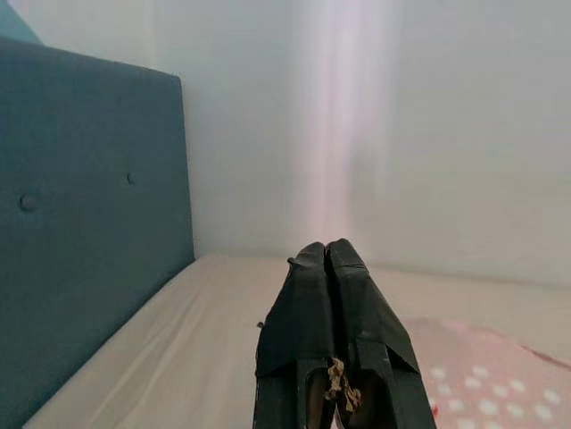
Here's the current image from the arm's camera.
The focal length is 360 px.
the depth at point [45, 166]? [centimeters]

Its depth is about 49.8 cm.

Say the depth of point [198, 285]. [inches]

30.2 in, roughly.

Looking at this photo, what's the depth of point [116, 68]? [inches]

That's 25.8 in.

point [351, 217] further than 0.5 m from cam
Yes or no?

Yes

